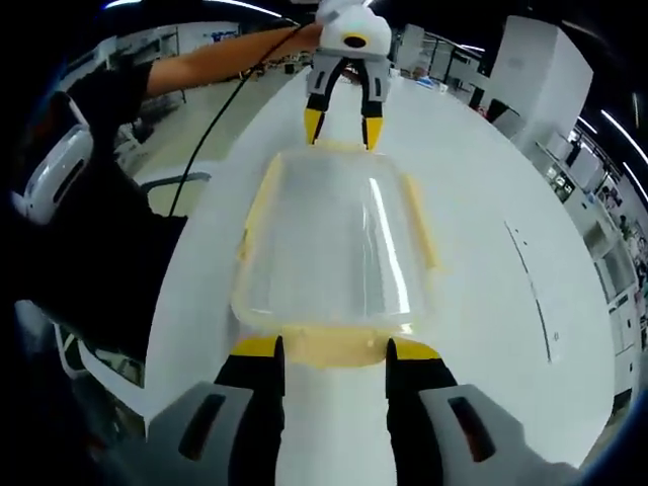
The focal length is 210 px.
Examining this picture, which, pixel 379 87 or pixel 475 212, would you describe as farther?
pixel 475 212

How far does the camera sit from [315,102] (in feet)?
0.676

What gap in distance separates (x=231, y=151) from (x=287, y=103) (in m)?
0.305

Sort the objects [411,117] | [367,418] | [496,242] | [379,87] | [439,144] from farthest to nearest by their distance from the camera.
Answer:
[411,117] > [439,144] > [496,242] > [379,87] > [367,418]

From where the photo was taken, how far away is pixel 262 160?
13.28 inches

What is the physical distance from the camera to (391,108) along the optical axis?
59.2 centimetres

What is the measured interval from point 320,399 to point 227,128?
278.7cm

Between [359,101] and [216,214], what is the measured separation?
604 millimetres

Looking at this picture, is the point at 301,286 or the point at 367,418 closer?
the point at 367,418

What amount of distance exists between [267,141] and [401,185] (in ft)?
0.901

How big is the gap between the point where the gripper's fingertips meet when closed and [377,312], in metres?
0.087

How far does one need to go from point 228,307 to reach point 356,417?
0.165 m

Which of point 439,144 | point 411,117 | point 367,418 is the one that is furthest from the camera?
point 411,117

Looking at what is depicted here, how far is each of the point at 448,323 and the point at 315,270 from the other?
0.531 feet

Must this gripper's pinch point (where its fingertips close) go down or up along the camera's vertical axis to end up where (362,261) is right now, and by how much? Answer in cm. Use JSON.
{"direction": "up", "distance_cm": 3.8}

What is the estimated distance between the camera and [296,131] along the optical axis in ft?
1.355

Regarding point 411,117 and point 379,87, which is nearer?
point 379,87

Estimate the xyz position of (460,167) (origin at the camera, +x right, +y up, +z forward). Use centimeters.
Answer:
(29.1, 18.6, 41.5)

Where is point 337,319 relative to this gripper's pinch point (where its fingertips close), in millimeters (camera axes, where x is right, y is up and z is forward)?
(-10, -16, 73)

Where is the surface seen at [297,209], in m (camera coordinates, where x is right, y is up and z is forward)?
(-0.051, 0.050, 0.277)

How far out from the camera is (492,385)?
160 mm

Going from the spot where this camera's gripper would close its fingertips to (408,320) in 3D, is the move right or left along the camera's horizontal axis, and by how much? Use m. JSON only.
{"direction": "right", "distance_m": 0.065}

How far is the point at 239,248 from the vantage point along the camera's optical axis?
0.234m

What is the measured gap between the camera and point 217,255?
22.5 centimetres

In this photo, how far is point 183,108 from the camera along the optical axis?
102.60 inches

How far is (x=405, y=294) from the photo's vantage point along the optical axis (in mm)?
223

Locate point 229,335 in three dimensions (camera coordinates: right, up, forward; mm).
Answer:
(-104, -86, 177)
